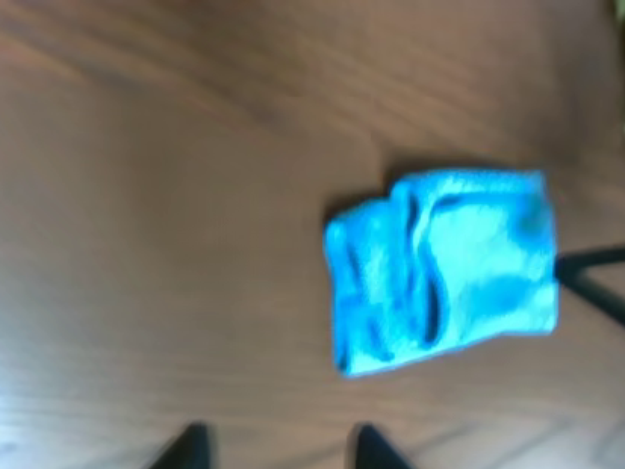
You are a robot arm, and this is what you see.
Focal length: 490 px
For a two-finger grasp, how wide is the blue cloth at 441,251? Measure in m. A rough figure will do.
0.11m

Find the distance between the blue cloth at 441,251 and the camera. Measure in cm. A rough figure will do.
30cm

